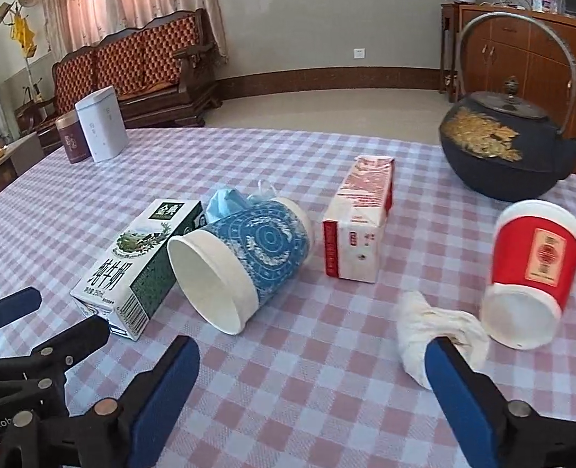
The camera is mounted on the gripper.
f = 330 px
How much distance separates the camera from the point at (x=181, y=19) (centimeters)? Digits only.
201
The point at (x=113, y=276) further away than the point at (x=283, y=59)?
No.
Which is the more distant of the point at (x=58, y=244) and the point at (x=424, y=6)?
point at (x=424, y=6)
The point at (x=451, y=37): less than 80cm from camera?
No.
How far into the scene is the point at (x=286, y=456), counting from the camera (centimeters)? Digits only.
14
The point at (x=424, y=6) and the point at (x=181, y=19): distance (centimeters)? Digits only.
186
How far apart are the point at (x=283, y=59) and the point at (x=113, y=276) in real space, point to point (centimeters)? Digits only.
255
